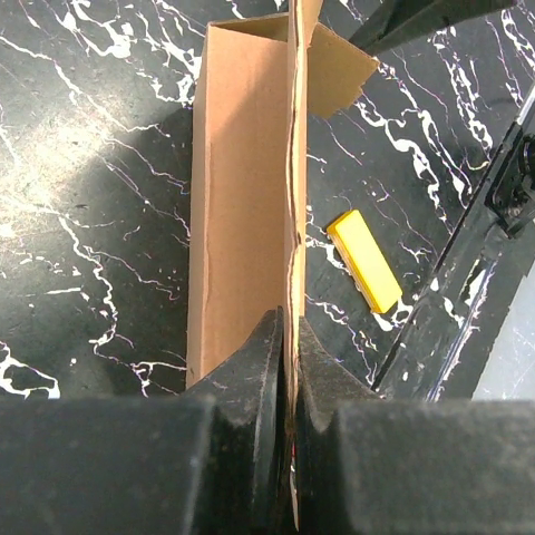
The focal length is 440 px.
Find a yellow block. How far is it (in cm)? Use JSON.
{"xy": [350, 234], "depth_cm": 35.5}
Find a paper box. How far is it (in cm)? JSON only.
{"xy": [273, 67], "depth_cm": 19.5}
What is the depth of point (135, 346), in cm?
27.3
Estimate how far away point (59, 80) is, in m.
0.255
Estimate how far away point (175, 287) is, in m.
0.288
